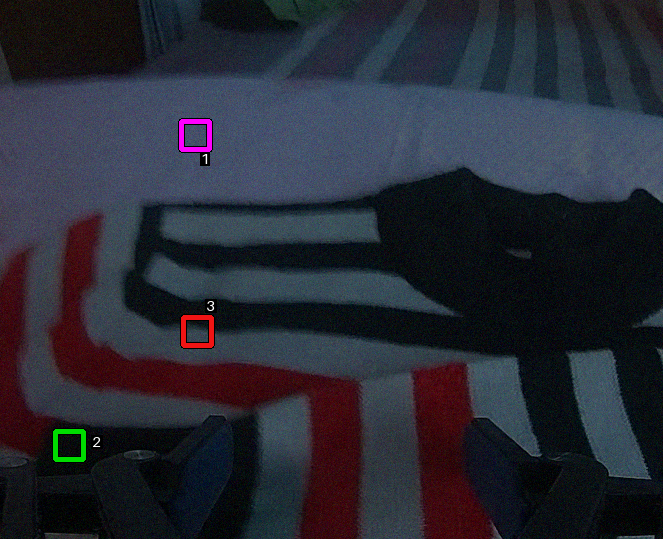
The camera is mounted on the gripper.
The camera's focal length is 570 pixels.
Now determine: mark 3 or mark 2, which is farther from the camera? mark 3
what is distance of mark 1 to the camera approximately 0.370 meters
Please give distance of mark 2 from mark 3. approximately 0.069 meters
